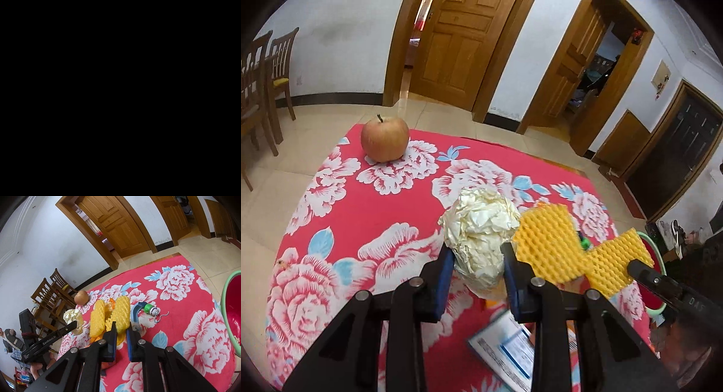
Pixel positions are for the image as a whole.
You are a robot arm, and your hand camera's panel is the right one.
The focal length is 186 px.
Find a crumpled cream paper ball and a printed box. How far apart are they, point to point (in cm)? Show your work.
Crumpled cream paper ball: at (479, 232), depth ≈ 9.9 cm
Printed box: at (506, 353), depth ≈ 11.4 cm
Difference across the image ≈ 11.2 cm
Depth difference = 11.4 - 9.9 = 1.5 cm
Straight-line distance = √(difference across the image² + depth difference²) = √(11.2² + 1.5²) = 11.3 cm
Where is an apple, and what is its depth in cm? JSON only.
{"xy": [385, 139], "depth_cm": 20.5}
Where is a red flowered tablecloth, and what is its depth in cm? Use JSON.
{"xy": [361, 211], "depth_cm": 18.0}
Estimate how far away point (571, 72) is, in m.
1.608
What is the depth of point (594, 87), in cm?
240.6
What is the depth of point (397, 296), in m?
0.065
